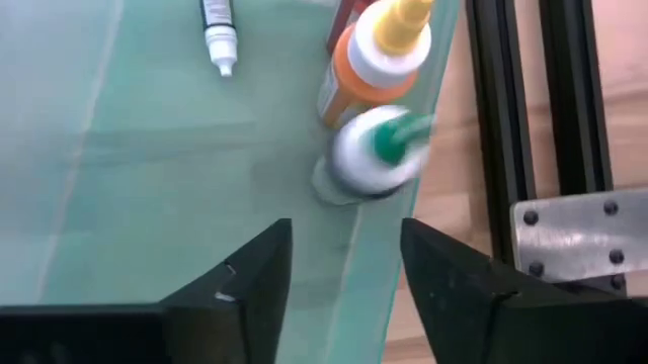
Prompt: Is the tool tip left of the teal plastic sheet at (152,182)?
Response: No.

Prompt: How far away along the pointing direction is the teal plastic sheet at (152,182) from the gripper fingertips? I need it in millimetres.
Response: Approx. 86 mm.

